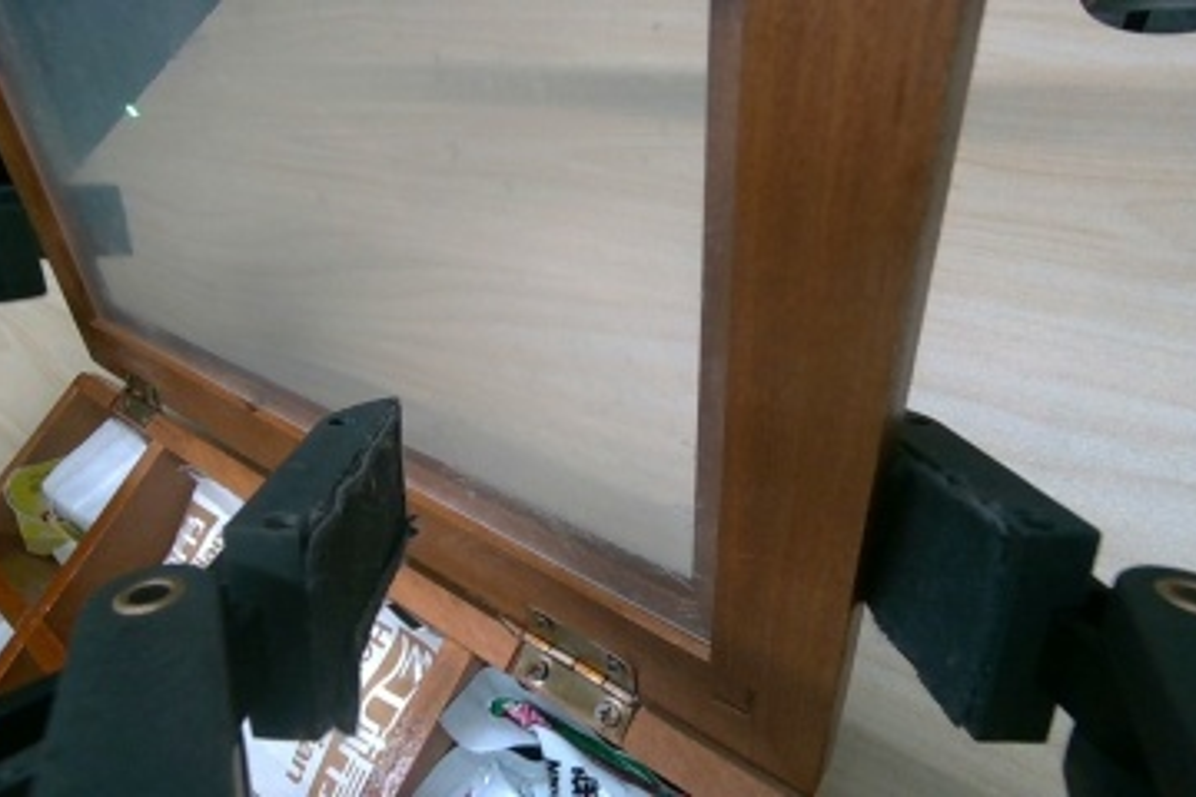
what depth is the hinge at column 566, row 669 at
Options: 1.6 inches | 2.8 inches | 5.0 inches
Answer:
5.0 inches
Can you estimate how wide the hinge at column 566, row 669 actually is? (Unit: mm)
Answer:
12 millimetres.
